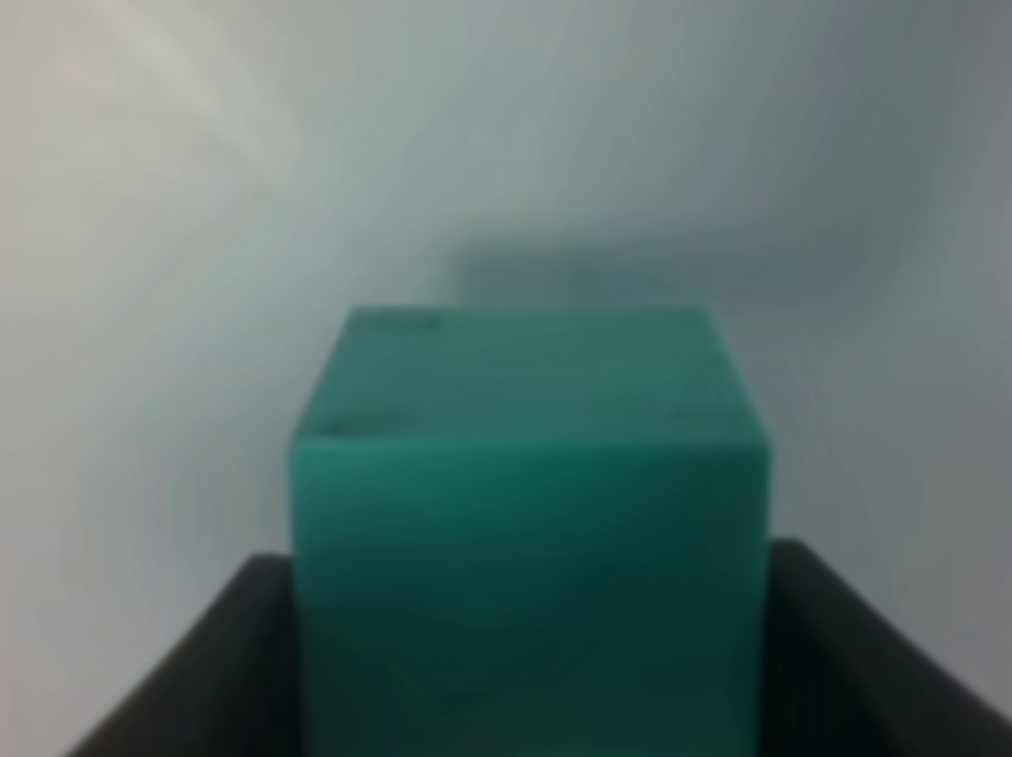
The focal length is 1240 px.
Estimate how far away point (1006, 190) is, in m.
0.176
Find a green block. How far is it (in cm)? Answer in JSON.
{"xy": [530, 491], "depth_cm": 10.2}
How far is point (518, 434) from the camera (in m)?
0.103
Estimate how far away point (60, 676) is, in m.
0.183
